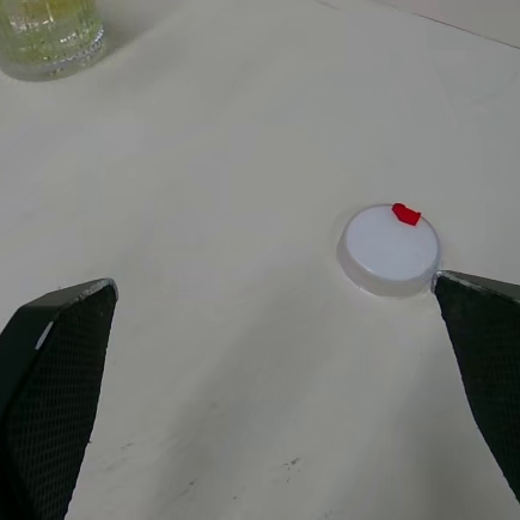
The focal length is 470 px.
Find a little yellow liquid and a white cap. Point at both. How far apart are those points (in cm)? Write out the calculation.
Little yellow liquid: pixel (41, 24), depth ≈ 24.5 cm
White cap: pixel (389, 251), depth ≈ 17.9 cm
Difference across the image ≈ 20.0 cm
Depth difference = 24.5 - 17.9 = 6.6 cm
Distance = √(difference across the image² + depth difference²) = √(20.0² + 6.6²) = 21.1 cm
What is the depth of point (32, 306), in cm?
7.4
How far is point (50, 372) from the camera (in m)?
0.067
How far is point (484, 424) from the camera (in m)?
0.083
